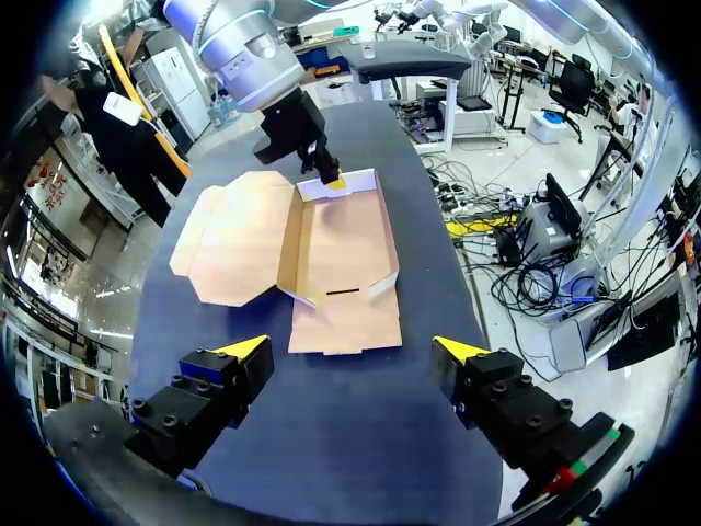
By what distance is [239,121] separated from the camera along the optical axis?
2.834m

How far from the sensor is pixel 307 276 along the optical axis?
32.8cm

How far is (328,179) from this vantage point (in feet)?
1.148

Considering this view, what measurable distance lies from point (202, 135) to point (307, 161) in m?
4.318

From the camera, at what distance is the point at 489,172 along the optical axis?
1388 mm

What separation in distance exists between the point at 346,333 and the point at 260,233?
18.3 centimetres

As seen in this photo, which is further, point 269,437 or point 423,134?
point 423,134

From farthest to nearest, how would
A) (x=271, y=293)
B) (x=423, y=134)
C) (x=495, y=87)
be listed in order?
1. (x=495, y=87)
2. (x=423, y=134)
3. (x=271, y=293)

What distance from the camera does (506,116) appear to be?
1.679m

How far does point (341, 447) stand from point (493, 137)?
229.3 cm

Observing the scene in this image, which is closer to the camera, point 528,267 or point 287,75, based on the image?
point 287,75

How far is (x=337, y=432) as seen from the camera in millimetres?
216

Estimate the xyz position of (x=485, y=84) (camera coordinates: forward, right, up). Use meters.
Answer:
(1.299, 1.126, 1.451)

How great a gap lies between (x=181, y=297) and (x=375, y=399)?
0.392m

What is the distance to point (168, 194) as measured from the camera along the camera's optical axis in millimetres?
2137

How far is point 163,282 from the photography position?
390 millimetres

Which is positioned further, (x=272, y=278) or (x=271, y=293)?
(x=271, y=293)

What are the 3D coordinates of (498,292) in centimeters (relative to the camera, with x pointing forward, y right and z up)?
(87.5, 65.3, -15.6)

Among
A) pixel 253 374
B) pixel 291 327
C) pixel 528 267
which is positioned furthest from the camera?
pixel 528 267

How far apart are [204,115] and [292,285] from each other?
15.405 feet

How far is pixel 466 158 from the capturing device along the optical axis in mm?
1490

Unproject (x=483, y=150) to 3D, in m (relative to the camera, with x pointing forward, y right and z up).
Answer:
(1.517, 1.065, 0.862)

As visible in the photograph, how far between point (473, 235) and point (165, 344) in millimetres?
1273
